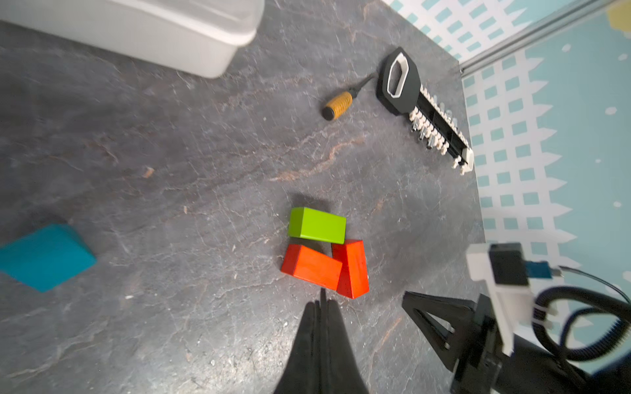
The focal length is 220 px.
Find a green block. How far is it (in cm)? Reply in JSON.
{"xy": [312, 225], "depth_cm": 23.3}
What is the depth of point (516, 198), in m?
0.60
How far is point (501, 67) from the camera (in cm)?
63.2
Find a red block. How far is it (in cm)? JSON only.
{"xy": [307, 264], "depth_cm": 22.3}
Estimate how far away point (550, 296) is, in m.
0.20
